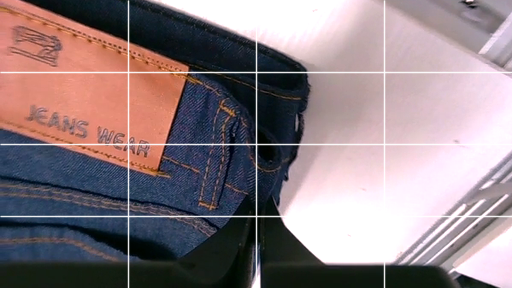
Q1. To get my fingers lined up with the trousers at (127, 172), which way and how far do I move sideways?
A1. Best guess: 7.2 centimetres left.

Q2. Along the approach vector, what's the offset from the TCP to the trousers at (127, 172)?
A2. 2.7 centimetres forward.

